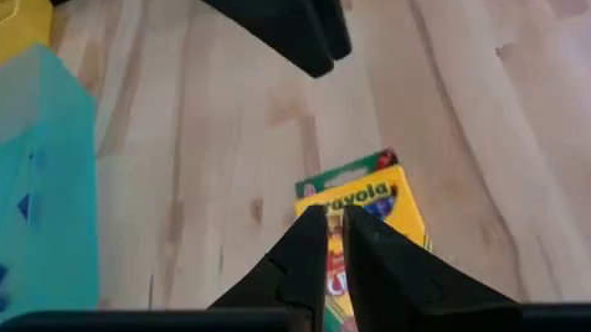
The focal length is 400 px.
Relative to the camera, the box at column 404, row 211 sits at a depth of 23.1 centimeters.
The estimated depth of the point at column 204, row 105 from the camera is 34.8 centimeters.
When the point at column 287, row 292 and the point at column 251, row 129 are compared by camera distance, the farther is the point at column 251, row 129.
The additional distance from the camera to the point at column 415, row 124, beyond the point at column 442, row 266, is 19.5 centimeters.
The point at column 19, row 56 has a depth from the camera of 36.4 centimeters.
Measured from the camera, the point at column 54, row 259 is 27.2 centimeters away.
